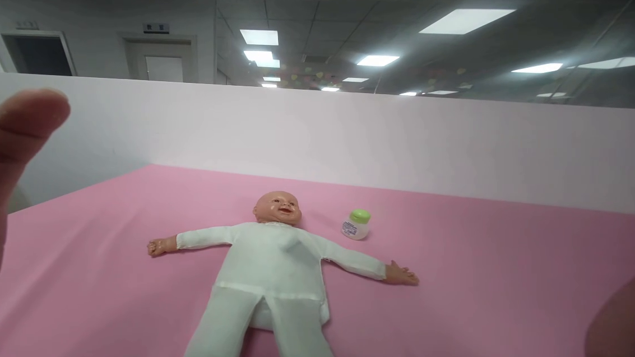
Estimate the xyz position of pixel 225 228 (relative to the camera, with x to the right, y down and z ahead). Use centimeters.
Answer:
(-19.8, 14.8, 35.3)

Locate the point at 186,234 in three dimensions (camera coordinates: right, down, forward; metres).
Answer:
(-0.261, 0.157, 0.302)

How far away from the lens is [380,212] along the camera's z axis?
0.709 metres

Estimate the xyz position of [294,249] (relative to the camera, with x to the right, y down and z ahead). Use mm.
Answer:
(-44, 171, 334)

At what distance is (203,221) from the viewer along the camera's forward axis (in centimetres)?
39.8

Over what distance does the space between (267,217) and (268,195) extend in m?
0.079

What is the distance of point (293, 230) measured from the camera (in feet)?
1.233

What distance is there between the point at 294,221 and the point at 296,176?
0.857 metres

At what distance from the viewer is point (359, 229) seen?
48.6 centimetres

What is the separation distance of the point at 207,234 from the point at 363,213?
36.6 centimetres

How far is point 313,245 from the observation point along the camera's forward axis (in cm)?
36.9

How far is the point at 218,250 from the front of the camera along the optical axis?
0.335 m

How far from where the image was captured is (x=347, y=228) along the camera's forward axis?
0.494 m

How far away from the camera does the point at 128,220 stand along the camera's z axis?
0.317m

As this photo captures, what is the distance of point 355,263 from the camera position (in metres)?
0.382
